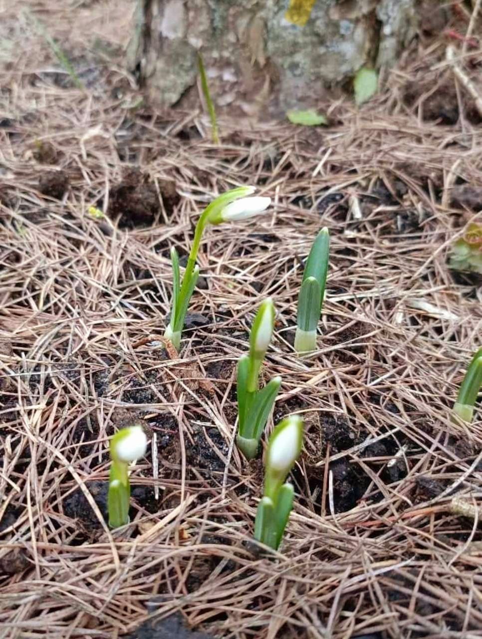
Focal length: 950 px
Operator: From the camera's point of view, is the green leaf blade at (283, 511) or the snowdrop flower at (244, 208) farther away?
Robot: the snowdrop flower
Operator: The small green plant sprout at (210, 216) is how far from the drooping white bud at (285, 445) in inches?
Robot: 5 inches
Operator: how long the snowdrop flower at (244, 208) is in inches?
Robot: 1 inch
